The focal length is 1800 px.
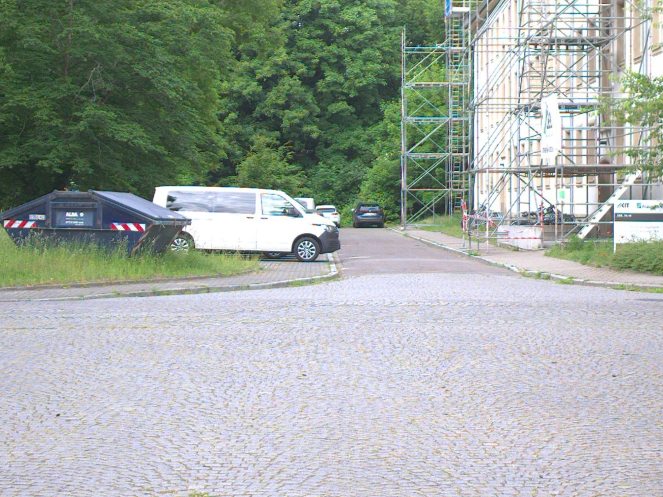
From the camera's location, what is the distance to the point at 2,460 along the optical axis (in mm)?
10456

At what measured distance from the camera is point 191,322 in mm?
21933

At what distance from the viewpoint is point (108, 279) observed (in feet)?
107

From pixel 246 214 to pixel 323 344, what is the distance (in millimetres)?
29635

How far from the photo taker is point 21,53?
63.7m

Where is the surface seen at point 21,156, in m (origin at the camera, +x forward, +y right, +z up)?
(62.75, -10.81, 3.19)

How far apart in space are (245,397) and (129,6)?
189 feet

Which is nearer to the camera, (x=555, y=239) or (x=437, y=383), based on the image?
(x=437, y=383)

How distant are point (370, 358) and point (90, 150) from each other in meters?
48.5

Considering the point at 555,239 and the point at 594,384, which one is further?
the point at 555,239

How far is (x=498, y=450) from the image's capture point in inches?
432

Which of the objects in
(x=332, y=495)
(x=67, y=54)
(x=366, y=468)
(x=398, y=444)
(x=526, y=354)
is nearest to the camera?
(x=332, y=495)

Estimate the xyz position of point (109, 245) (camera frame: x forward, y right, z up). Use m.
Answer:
(34.34, -4.23, 0.06)

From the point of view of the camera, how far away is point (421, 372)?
15795 millimetres

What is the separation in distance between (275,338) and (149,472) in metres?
9.39

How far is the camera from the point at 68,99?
62788 millimetres

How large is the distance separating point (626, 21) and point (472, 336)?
37165 millimetres

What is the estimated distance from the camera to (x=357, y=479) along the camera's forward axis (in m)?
9.84

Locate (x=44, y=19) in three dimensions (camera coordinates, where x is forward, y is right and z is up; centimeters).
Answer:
(6271, -1002, 795)

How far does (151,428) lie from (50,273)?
20.6 metres

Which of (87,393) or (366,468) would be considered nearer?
(366,468)

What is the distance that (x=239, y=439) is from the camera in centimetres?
1146

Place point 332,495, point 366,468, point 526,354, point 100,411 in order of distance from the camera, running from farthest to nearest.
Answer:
point 526,354, point 100,411, point 366,468, point 332,495
